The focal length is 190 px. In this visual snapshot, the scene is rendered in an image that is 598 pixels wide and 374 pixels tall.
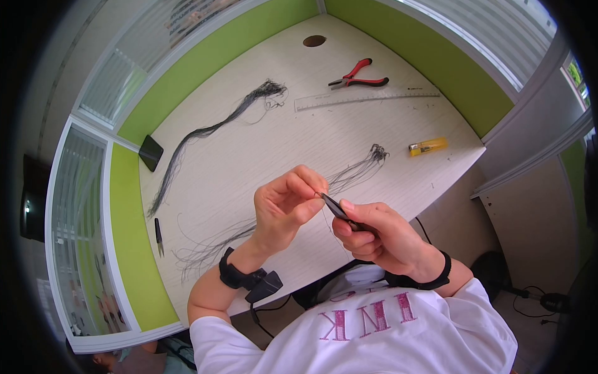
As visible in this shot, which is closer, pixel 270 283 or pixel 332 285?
pixel 270 283

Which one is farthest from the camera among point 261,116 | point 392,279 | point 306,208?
point 261,116

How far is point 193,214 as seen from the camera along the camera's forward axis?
1.228ft

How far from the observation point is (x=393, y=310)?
0.19m

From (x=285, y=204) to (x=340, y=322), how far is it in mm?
181

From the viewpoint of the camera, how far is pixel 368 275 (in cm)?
36.8

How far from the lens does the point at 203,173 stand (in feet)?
1.28

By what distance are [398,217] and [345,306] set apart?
0.16m

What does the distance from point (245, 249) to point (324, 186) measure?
13.5 centimetres

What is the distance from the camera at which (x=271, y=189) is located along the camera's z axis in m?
0.21

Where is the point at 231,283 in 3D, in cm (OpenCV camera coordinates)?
(-10.0, 14.3, 24.9)

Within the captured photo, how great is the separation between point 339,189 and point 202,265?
0.31 meters

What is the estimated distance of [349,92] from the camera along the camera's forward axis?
0.34 meters

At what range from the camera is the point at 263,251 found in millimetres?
224

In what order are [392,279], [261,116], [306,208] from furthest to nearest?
[261,116], [392,279], [306,208]

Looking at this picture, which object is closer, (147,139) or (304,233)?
(304,233)

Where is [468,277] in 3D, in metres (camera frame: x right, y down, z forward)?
(0.285, 0.158, 0.204)

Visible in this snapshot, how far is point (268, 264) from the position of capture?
0.995ft

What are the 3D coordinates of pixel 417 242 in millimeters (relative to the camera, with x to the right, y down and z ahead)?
(123, 59, 167)

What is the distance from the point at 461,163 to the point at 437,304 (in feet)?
0.79

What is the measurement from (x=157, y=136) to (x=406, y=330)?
0.75m

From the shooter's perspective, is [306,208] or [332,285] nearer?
[306,208]

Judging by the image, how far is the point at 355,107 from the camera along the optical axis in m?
0.33
